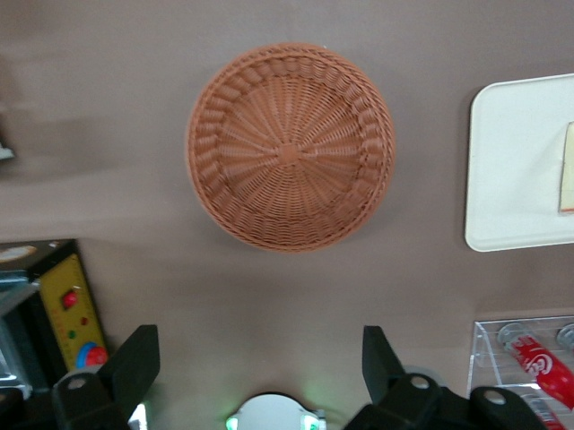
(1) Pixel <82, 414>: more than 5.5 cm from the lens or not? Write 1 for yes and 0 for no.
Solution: 1
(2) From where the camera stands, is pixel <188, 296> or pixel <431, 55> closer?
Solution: Pixel <431, 55>
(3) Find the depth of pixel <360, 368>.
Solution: 68.1 cm
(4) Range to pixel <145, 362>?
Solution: 13.5 cm
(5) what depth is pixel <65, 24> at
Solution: 49.1 cm
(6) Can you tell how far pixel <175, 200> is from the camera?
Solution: 57.5 cm
